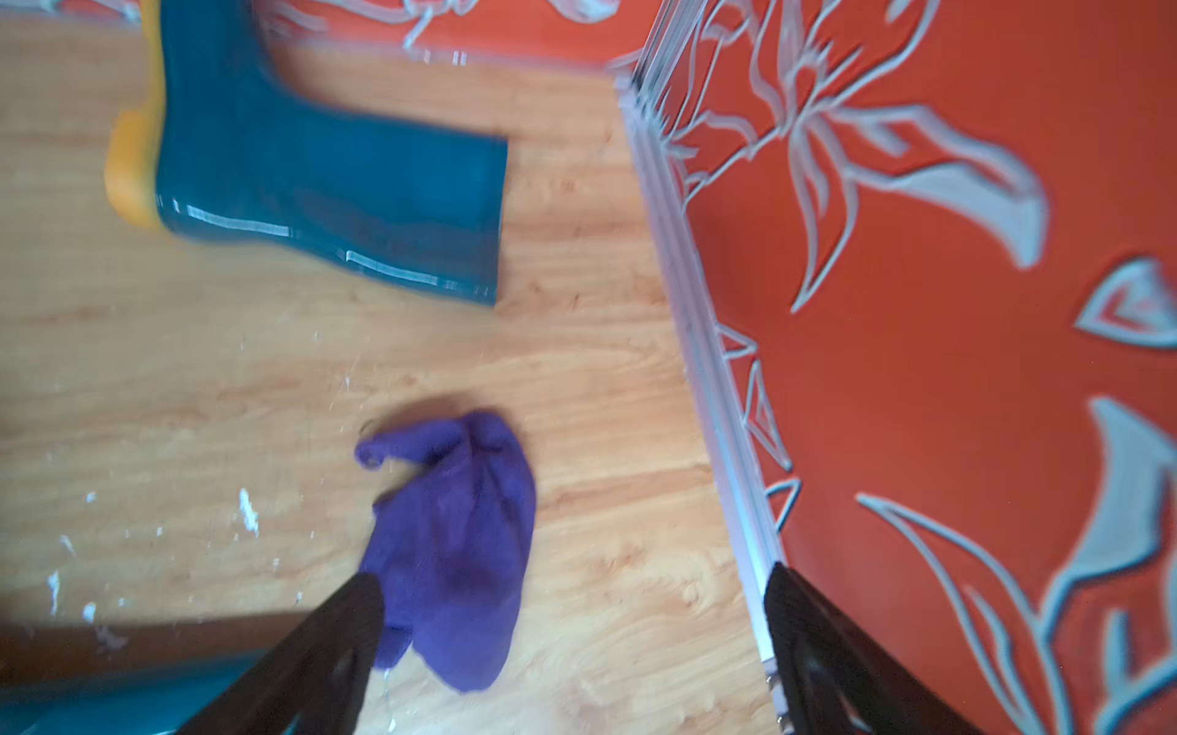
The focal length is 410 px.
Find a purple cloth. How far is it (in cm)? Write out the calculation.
Position in the image: (447, 552)
Opposite edges: (364, 556), (529, 549)
Size in the image = √((529 - 364)² + (556 - 549)²) = 165 px
Real size ≈ 11.5 cm
Depth = focal length × real size / size in the image = 410 × 11.5 / 165 = 28.6 cm
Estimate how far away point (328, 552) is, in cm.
29.5
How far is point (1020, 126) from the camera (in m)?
0.225
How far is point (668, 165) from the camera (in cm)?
54.5
